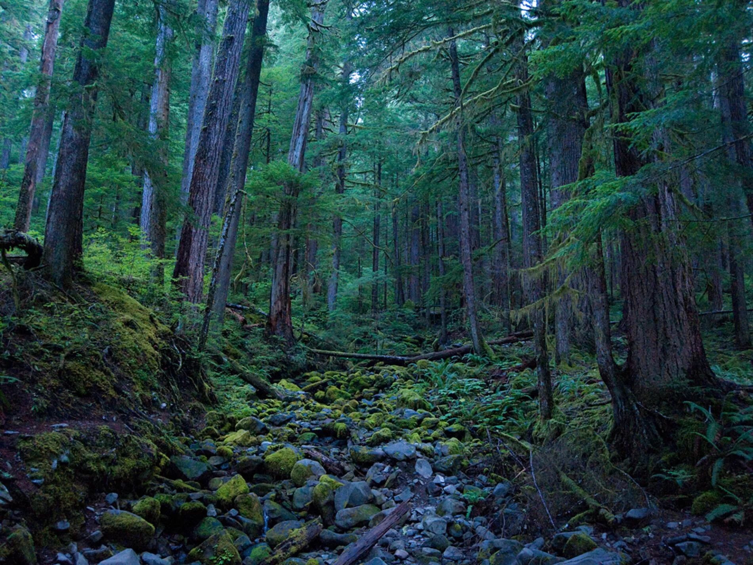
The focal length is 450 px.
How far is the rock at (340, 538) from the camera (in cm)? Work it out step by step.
Edges: (318, 534), (356, 540)
True span: about 38.5 cm
Span in pixels = sqrt((356 - 318)^2 + (540 - 534)^2) = 38 px
Distance from the camera = focal length * true span / span in pixels = 450 * 38.5 / 38 = 455.9 cm
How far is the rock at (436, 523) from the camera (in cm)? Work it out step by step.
Edges: (422, 524), (446, 524)
True span: about 26.7 cm
Span in pixels = 446 - 422 = 24 px
Distance from the camera = focal length * true span / span in pixels = 450 * 26.7 / 24 = 500.6 cm
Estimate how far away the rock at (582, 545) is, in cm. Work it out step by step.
Edges: (563, 555), (596, 543)
True span: about 31.0 cm
Span in pixels = sqrt((596 - 563)^2 + (555 - 543)^2) = 35 px
Distance from the camera = focal length * true span / span in pixels = 450 * 31.0 / 35 = 398.6 cm
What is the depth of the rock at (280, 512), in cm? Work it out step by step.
Edges: (264, 515), (295, 515)
True span: about 33.5 cm
Span in pixels = 295 - 264 = 31 px
Distance from the camera = focal length * true span / span in pixels = 450 * 33.5 / 31 = 486.3 cm
